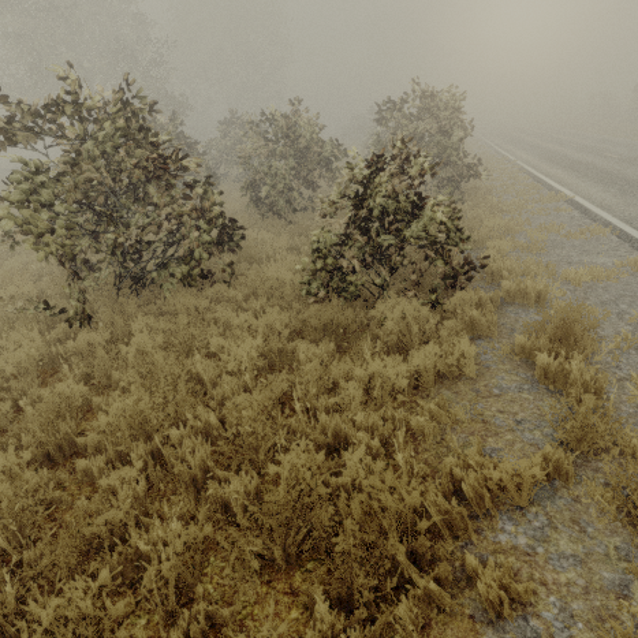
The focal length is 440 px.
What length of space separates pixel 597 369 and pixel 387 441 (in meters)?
2.55

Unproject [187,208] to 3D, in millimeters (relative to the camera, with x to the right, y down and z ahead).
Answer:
(-2092, -1778, 6760)

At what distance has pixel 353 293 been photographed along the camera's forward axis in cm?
670

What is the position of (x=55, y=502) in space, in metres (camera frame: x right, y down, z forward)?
(-2.36, 1.62, 3.95)

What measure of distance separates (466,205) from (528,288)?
5.76 meters

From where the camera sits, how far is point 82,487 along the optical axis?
4.17 metres

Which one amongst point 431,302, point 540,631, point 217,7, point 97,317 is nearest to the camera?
point 540,631

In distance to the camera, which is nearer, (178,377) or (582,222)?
(178,377)

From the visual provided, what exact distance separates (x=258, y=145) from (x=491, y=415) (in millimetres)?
10136

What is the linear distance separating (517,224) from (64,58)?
24.9 metres

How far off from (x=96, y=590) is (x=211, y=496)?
3.65 feet

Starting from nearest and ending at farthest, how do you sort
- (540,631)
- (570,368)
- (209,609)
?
(540,631), (209,609), (570,368)

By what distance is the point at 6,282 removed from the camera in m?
8.35

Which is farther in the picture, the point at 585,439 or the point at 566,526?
the point at 585,439

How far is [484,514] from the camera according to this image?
3521 mm

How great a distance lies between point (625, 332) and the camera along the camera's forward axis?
5470 millimetres

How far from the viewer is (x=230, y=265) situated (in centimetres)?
768

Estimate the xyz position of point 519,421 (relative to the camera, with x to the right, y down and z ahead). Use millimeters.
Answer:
(1924, 965, 4364)

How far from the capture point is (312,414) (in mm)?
4811

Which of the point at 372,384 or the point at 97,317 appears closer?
the point at 372,384

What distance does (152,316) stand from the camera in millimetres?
6257
